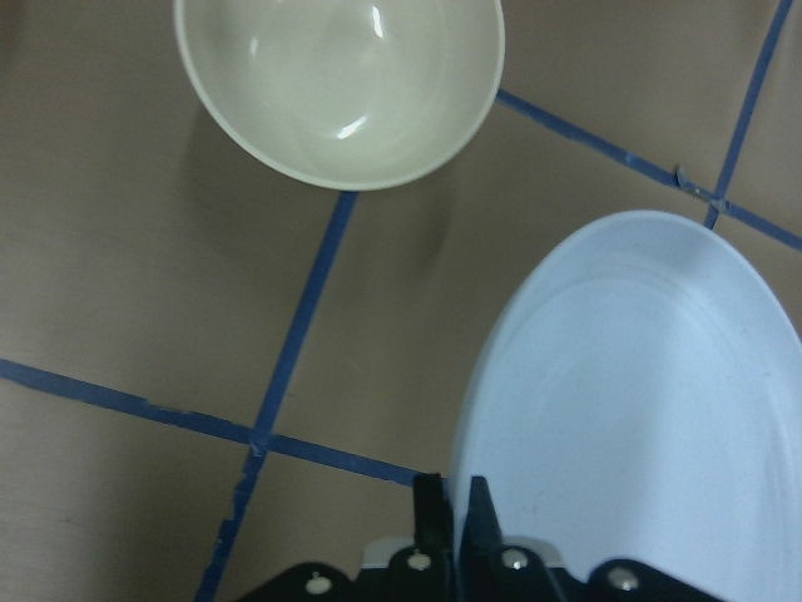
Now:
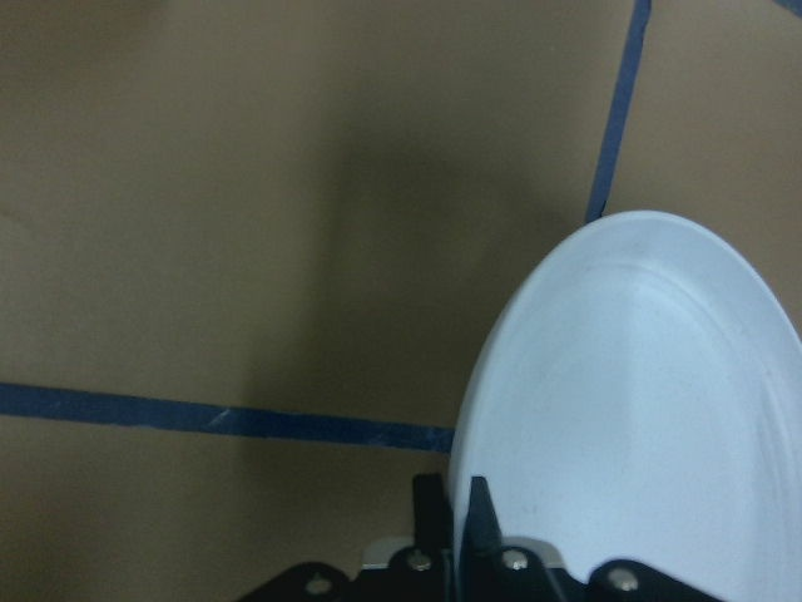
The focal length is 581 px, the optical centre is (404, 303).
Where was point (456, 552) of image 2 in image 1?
on the gripper
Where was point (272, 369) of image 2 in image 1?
hidden
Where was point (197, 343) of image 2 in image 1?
[425, 438]
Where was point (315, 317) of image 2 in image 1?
hidden
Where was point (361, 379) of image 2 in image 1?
hidden
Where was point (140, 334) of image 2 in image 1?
[399, 430]
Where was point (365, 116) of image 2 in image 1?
hidden
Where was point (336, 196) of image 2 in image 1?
hidden
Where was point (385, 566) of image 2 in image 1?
on the gripper
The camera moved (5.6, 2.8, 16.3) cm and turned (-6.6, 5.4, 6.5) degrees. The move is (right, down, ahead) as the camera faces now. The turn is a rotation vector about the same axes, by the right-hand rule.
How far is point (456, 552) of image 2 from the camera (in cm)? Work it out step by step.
Match in image 1: it moves with the camera, so can't triangulate
Estimated depth ≈ 12.6 cm
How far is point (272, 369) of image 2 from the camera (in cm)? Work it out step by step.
Match in image 1: hidden, so can't triangulate
Estimated depth ≈ 20.7 cm
